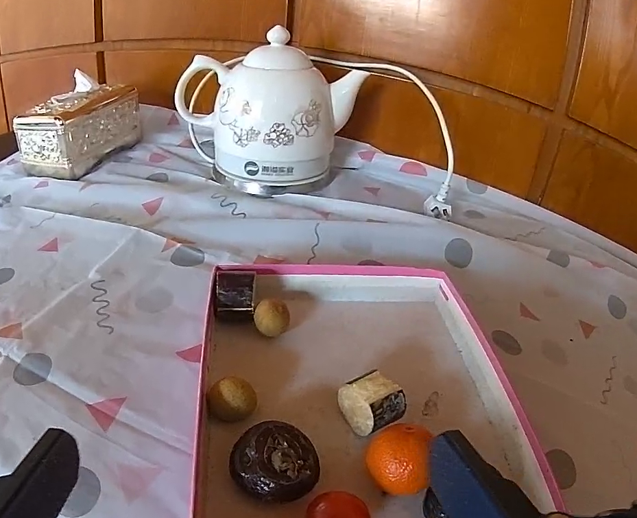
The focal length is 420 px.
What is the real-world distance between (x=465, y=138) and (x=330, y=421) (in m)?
0.447

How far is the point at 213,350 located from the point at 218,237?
0.152 m

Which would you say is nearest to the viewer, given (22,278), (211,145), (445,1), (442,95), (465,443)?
(465,443)

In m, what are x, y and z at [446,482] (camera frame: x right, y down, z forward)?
(0.036, 0.057, 0.096)

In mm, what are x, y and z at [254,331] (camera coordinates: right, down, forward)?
(-44, 50, 288)

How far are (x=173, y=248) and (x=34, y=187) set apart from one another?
10.44 inches

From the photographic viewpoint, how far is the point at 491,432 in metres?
0.239

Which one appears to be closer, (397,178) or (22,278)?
(22,278)

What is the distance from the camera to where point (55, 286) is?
12.03 inches

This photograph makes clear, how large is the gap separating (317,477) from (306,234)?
0.249 metres

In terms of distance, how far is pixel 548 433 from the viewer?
246 millimetres

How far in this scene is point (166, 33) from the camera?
1.956 ft

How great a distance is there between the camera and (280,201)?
1.526 feet

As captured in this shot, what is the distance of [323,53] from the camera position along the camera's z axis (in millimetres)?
551

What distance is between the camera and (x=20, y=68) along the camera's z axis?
0.711 meters

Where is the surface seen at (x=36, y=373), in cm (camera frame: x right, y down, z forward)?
(-18.4, 7.2, 22.4)

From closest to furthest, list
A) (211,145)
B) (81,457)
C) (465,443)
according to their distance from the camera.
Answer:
(465,443) → (81,457) → (211,145)

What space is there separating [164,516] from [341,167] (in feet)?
1.624

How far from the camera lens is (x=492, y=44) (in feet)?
1.522

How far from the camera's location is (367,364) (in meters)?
0.276

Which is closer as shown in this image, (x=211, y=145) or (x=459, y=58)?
(x=459, y=58)

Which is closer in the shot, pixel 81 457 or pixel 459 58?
pixel 81 457

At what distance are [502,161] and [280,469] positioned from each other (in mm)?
507
